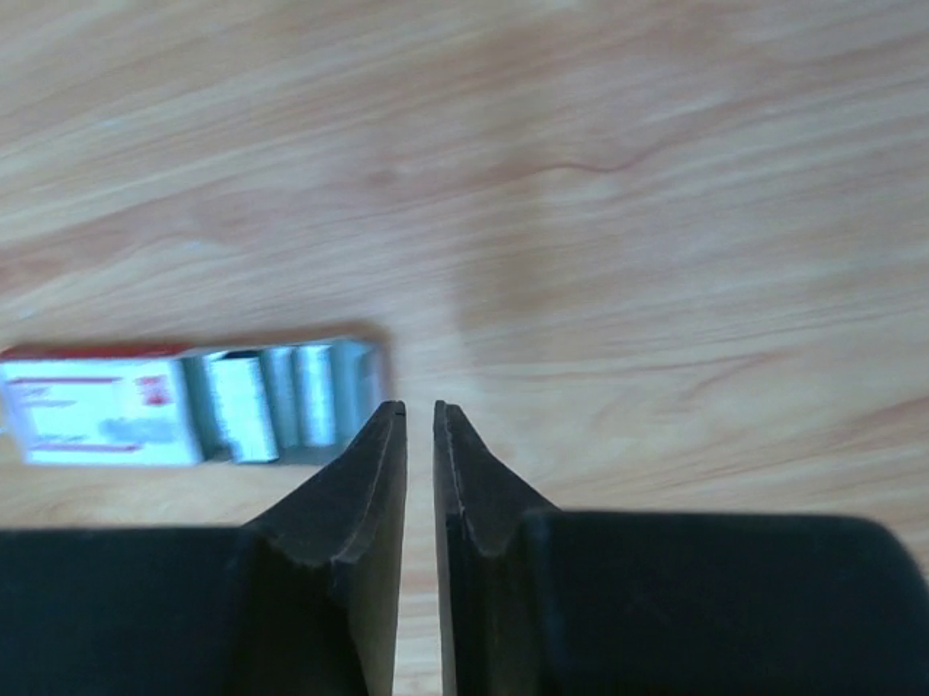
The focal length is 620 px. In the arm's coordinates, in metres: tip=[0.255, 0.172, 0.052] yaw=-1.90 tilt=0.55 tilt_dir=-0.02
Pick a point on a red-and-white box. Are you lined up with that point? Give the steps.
Red-and-white box: at (92, 411)
Going straight down, the gripper lands at: (426, 355)
Gap right in the picture ≈ -0.109 m
Gap up in the picture ≈ -0.020 m
Picture right, in the arm's axes = (cos(yaw), sin(yaw)) = (cos(-1.90), sin(-1.90)) = (-0.323, -0.946)
Picture up, in the arm's axes = (-sin(yaw), cos(yaw)) = (0.946, -0.323)
Move = gap right × picture right + gap up × picture up = -0.109 × (-0.323, -0.946) + (-0.020) × (0.946, -0.323) = (0.016, 0.110) m
Target = tip + move = (0.255, 0.172) + (0.016, 0.110) = (0.271, 0.282) m
Length of the move = √(0.016² + 0.110²) = 0.111 m
Lined up (within 0.02 m)? 0.111 ≥ 0.02, so no
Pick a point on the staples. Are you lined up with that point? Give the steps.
Staples: at (315, 396)
Going straight down, the gripper lands at: (426, 355)
Gap right in the picture ≈ -0.034 m
Gap up in the picture ≈ -0.014 m
Picture right, in the arm's axes = (cos(yaw), sin(yaw)) = (cos(-1.90), sin(-1.90)) = (-0.323, -0.946)
Picture up, in the arm's axes = (-sin(yaw), cos(yaw)) = (0.946, -0.323)
Move = gap right × picture right + gap up × picture up = -0.034 × (-0.323, -0.946) + (-0.014) × (0.946, -0.323) = (-0.002, 0.037) m
Target = tip + move = (0.255, 0.172) + (-0.002, 0.037) = (0.253, 0.209) m
Length of the move = √((-0.002)² + 0.037²) = 0.037 m
Lined up (within 0.02 m)? 0.037 ≥ 0.02, so no
